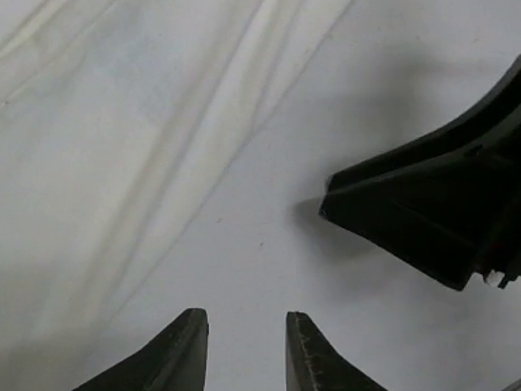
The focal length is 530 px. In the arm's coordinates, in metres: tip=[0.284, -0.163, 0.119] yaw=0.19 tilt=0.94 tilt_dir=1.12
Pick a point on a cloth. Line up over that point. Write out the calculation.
Cloth: pixel (52, 91)
Going straight down, the gripper lands at: (100, 268)
Gap right in the image ≈ -0.016 m
Gap up in the image ≈ 0.072 m
Image right, in the arm's axes = (cos(yaw), sin(yaw)) = (cos(0.19), sin(0.19)) = (0.982, 0.189)
Image up, in the arm's axes = (-sin(yaw), cos(yaw)) = (-0.189, 0.982)
Move = gap right × image right + gap up × image up = -0.016 × (0.982, 0.189) + 0.072 × (-0.189, 0.982) = (-0.029, 0.068) m
Target = tip + move = (0.284, -0.163) + (-0.029, 0.068) = (0.255, -0.095) m
Length of the move = √((-0.029)² + 0.068²) = 0.074 m
Lined up before the move (within 0.02 m)? 0.074 ≥ 0.02, so no
